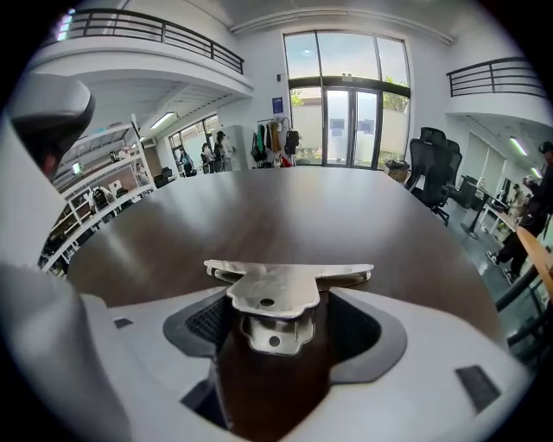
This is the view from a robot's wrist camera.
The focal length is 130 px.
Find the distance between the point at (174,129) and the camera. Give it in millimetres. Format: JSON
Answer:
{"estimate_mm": 4053}
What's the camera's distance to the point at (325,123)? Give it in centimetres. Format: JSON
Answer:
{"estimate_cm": 319}
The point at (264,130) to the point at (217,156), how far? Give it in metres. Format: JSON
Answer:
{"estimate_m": 1.56}
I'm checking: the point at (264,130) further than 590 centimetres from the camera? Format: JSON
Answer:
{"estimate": false}
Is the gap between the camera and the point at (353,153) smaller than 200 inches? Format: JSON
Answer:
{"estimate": true}
